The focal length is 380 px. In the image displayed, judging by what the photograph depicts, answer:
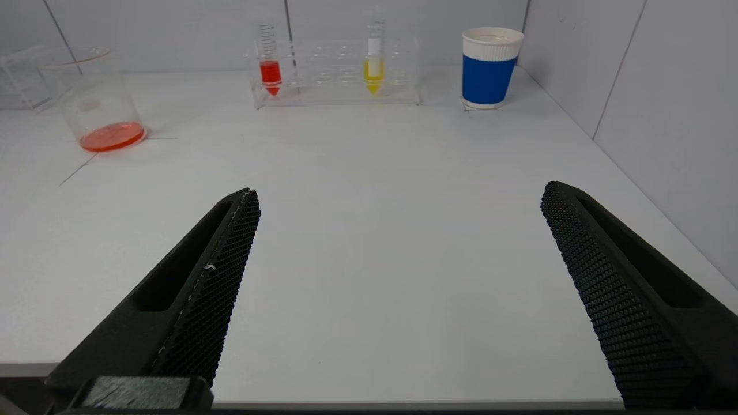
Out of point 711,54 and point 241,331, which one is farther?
point 711,54

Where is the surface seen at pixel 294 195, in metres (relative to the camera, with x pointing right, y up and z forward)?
(-0.075, 0.016, 0.369)

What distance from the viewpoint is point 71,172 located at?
1.359ft

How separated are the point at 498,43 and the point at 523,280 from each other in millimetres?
312

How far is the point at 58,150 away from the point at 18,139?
82 millimetres

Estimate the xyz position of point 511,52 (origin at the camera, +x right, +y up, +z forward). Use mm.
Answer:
(173, 198, 464)

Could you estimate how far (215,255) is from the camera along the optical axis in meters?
0.093

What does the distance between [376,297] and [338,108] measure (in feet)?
1.117

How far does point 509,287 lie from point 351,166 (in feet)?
0.692

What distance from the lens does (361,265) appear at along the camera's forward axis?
0.965ft

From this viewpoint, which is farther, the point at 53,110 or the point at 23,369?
the point at 53,110

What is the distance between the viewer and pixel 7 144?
467 millimetres

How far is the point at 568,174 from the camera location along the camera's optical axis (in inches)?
15.24

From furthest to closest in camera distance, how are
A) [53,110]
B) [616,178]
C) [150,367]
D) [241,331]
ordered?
[53,110]
[616,178]
[241,331]
[150,367]

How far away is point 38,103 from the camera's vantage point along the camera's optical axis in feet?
1.850

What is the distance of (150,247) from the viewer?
0.315 metres

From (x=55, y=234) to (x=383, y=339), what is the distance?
0.310 m

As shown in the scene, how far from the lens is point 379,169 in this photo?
15.89 inches

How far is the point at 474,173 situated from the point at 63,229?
15.51 inches

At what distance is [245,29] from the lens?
637mm

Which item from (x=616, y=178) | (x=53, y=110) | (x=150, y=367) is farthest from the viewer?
(x=53, y=110)

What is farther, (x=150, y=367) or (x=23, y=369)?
(x=23, y=369)

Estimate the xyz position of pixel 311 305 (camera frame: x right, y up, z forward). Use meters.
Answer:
(-0.042, -0.065, 0.265)
